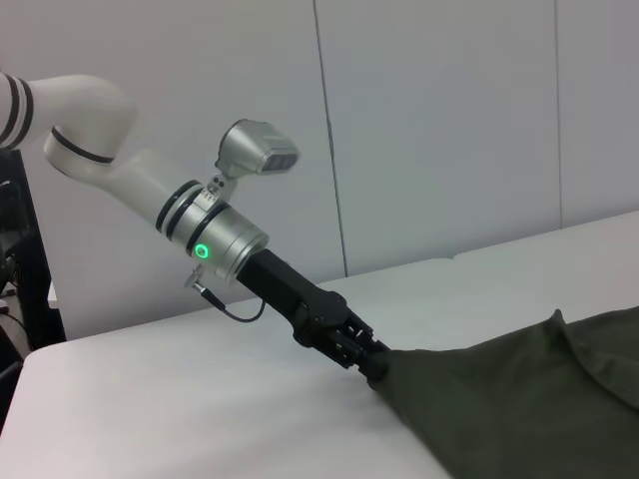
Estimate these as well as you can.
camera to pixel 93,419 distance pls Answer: 56.4 centimetres
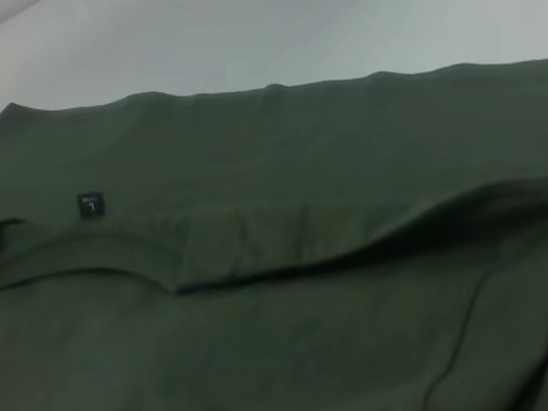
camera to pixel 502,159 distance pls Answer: 42.3 centimetres
